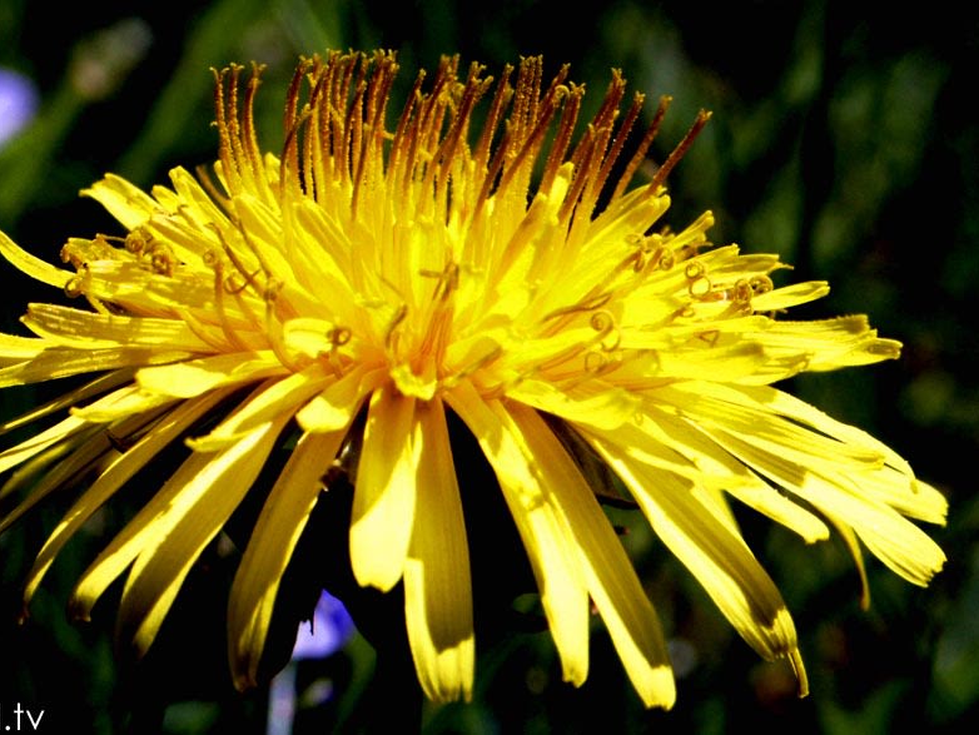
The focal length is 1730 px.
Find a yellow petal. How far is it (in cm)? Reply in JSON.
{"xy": [440, 569], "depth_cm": 6.2}
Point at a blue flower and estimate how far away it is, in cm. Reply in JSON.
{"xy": [323, 630], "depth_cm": 9.4}
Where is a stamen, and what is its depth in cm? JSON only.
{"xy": [642, 149], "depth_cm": 7.3}
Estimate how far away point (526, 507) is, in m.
0.063
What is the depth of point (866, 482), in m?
0.070
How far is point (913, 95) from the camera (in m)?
0.148
